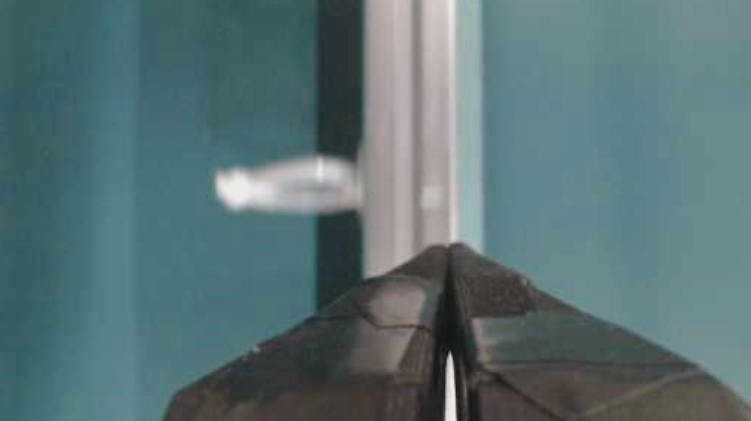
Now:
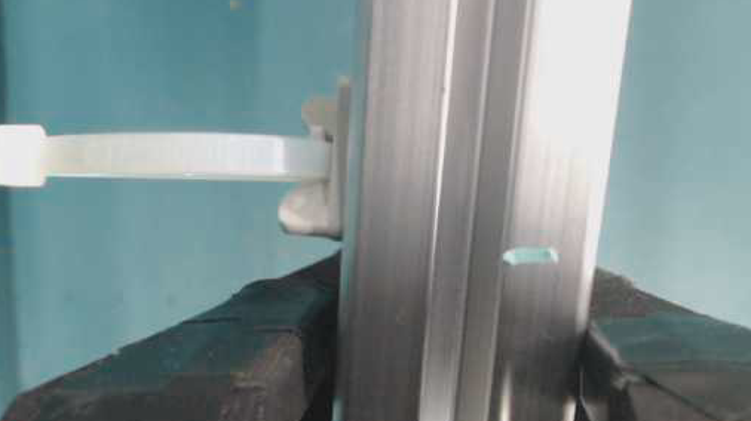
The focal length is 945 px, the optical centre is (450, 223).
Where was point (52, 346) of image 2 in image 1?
out of view
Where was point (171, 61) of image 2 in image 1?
[110, 179]
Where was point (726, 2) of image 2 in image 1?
[684, 81]
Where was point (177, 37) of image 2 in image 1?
[116, 155]
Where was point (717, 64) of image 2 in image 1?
[684, 144]
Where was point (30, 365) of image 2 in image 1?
out of view
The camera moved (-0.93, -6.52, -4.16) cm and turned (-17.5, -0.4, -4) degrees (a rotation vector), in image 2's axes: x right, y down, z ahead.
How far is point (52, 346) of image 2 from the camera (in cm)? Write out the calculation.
Match in image 1: out of view, so can't triangulate
Estimated depth ≈ 39.4 cm
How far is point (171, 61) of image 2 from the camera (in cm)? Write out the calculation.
Match in image 1: (110, 179)
Lens distortion: small
Without the rotation = (110, 179) rotated by (17.5, 0.4, 4) degrees = (109, -149)
Shift in y = -149 - 61 = -210 px
Pixels from centre = -149 - 223 = -372 px
Depth = (focal length × move down - pixels from centre × move ahead) / shift = (945 × (-6.52) - (-372) × (-4.16)) / (-210) = (-6161.4 - 1547.52) / (-210) = -7708.92 / (-210) = 36.7 cm
